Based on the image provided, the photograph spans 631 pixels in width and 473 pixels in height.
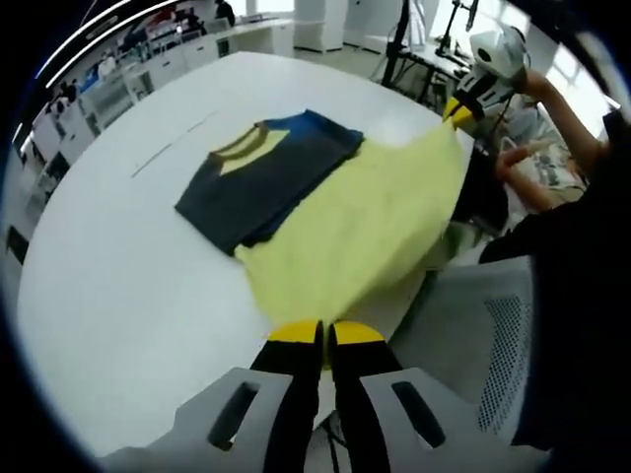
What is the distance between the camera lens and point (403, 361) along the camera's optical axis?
206 millimetres

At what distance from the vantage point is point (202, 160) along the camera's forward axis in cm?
34.0

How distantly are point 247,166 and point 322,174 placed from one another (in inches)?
5.07

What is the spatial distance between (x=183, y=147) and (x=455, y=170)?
0.505 m

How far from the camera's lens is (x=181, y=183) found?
1.021 feet

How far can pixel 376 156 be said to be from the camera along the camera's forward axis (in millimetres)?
355

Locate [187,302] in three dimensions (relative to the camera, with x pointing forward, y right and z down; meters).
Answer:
(0.224, -0.181, 0.093)

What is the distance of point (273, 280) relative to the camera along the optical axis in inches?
9.69

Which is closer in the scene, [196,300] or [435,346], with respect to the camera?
[435,346]

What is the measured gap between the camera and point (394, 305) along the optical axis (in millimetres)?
247

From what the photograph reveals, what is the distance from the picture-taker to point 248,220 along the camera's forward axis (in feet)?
0.913

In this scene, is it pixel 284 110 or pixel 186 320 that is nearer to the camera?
pixel 186 320

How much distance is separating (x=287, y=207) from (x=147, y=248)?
24.6cm

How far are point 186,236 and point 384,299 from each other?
29.5 centimetres

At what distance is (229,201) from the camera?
0.290 metres

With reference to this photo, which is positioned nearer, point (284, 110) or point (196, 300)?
point (196, 300)

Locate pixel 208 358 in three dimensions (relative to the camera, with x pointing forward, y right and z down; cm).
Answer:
(19.5, -14.2, 15.6)
